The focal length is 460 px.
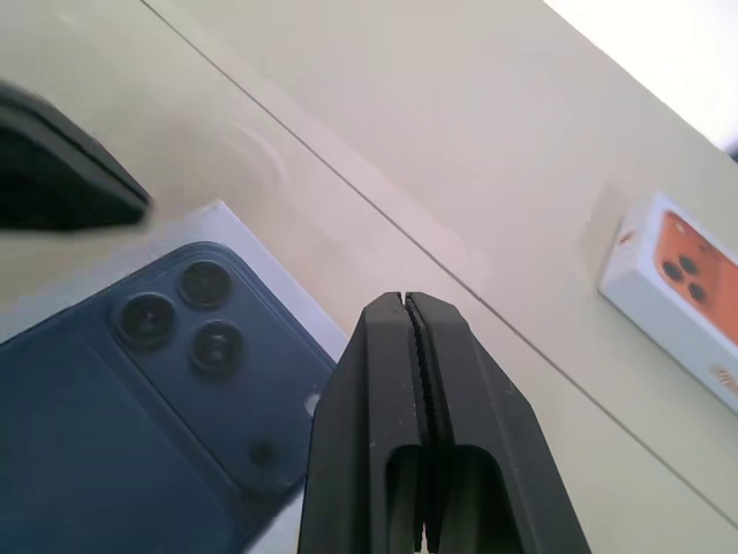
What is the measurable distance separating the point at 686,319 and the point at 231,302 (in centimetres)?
25.8

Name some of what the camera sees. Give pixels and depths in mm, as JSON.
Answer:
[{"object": "printed lenses", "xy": [216, 346], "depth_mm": 129}]

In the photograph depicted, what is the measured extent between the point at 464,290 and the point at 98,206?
17.2 centimetres

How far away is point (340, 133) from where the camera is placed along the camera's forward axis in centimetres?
25.9

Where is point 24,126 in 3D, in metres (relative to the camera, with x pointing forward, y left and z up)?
(0.105, 0.079, 0.035)

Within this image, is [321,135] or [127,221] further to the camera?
[321,135]

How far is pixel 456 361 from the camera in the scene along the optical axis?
0.229 feet

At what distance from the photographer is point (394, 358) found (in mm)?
71

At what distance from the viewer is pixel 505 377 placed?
0.228 feet

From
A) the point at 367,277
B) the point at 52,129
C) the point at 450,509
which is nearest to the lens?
the point at 450,509

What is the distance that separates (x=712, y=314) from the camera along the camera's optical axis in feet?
0.858

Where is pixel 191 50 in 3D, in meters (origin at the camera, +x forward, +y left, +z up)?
(0.244, 0.092, 0.122)

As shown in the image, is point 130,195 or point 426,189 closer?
point 130,195

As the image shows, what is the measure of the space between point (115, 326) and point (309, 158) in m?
0.144

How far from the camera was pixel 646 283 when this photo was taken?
0.857 ft

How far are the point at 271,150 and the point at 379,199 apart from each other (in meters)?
0.061

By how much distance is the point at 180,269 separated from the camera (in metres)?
0.135

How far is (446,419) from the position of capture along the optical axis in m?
0.061
